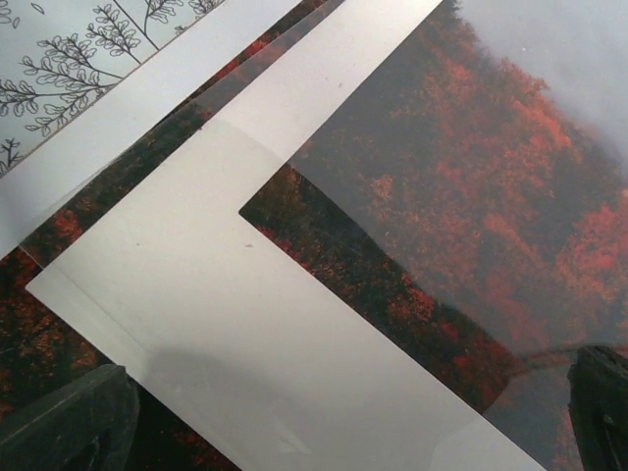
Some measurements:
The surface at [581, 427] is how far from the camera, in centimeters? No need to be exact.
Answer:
~8 cm
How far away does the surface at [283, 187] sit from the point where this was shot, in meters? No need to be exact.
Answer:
~0.13 m
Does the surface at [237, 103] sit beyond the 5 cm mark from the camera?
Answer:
yes
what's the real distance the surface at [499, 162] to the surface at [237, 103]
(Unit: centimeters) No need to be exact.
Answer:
~9 cm
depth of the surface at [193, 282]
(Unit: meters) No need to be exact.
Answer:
~0.11 m
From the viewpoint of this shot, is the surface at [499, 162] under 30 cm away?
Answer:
yes
